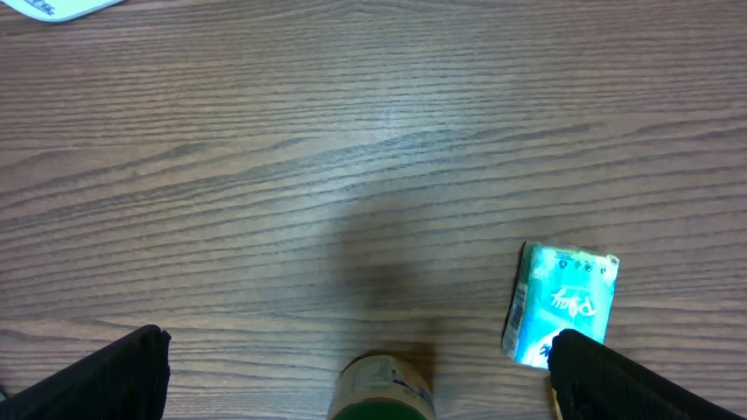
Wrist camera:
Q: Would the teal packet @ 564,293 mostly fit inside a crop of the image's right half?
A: yes
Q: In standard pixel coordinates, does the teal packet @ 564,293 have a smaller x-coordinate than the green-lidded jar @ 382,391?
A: no
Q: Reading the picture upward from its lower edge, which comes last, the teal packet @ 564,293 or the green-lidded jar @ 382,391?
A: the teal packet
